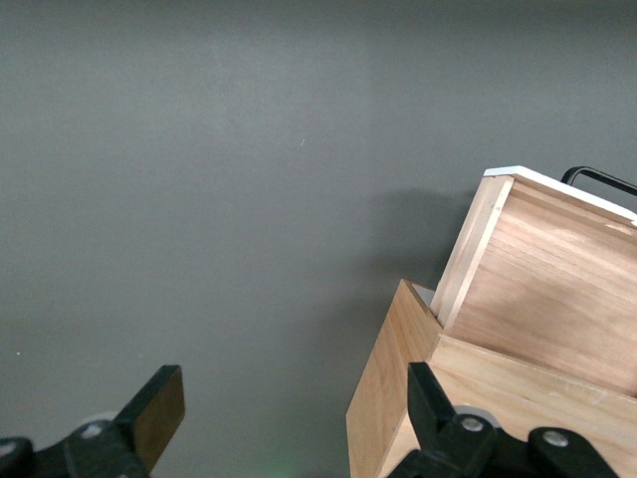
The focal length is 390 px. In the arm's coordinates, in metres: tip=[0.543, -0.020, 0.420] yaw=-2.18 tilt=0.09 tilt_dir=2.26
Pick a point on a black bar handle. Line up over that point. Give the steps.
Black bar handle: pixel (589, 171)
Spot straight below the gripper: (322, 233)
Error right in the image: about 0.303 m
Error up in the image: about 0.088 m
Image right, in the arm's axes = (cos(yaw), sin(yaw)) = (cos(-2.18), sin(-2.18)) = (-0.572, -0.820)
Image up, in the arm's axes = (-sin(yaw), cos(yaw)) = (0.820, -0.572)
Move = error right * image right + error up * image up = 0.303 * (-0.572, -0.820) + 0.088 * (0.820, -0.572) = (-0.101, -0.299) m
Goal = tip + move = (0.543, -0.020) + (-0.101, -0.299) = (0.442, -0.319) m
Distance to move = sqrt((-0.101)^2 + (-0.299)^2) = 0.316 m
Lined up before moving (within 0.02 m)? 0.316 >= 0.02, so no
